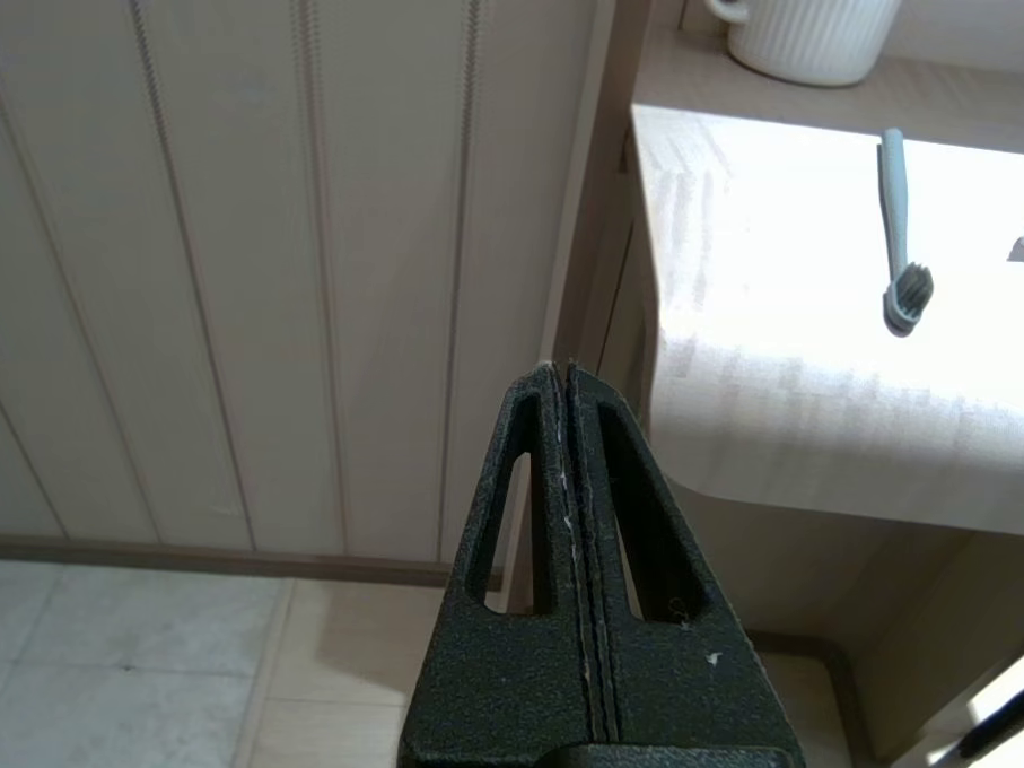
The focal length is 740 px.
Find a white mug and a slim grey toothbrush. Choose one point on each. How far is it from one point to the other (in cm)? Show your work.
White mug: pixel (805, 41), depth ≈ 42.6 cm
Slim grey toothbrush: pixel (910, 278), depth ≈ 26.3 cm
Gap across the image ≈ 17.0 cm
Depth gap = 42.6 - 26.3 = 16.3 cm
Distance = √(gap across the image² + depth gap²) = √(17.0² + 16.3²) = 23.6 cm
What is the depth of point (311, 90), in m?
0.585
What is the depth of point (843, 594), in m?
0.976
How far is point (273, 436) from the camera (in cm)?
89.0
